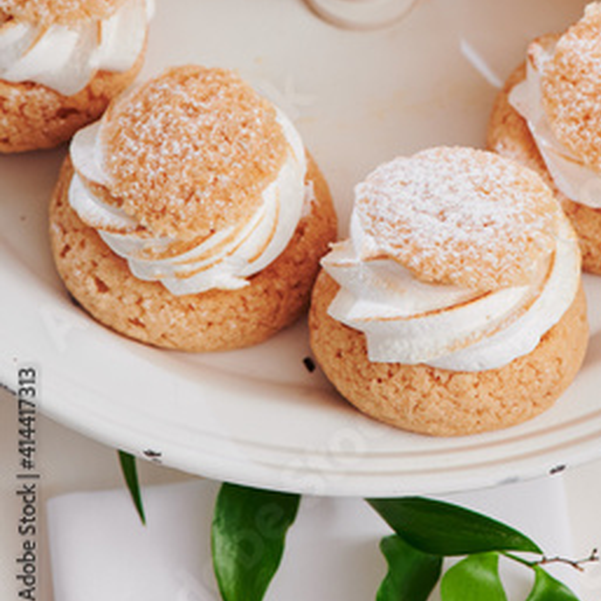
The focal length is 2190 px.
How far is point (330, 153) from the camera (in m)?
0.651
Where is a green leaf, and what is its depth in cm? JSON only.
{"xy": [447, 527], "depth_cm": 61.0}
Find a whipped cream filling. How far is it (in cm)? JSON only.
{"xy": [447, 307], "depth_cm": 56.3}
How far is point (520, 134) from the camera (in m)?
0.623
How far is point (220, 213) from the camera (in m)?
0.575
